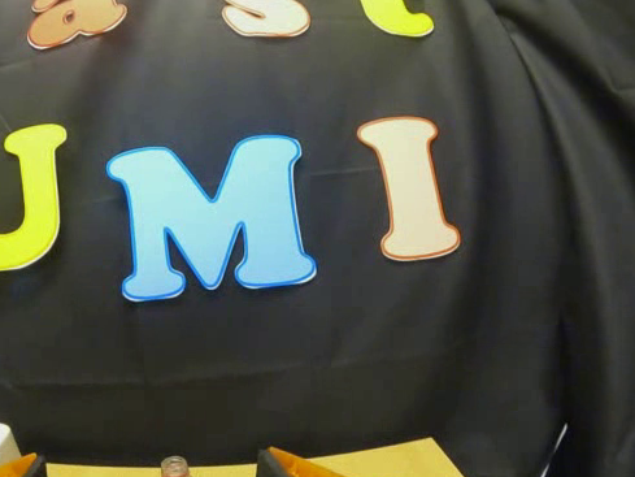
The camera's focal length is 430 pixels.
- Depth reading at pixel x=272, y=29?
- 76.8 cm
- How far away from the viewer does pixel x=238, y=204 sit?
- 72.4 cm
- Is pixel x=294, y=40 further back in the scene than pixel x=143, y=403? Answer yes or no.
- Yes
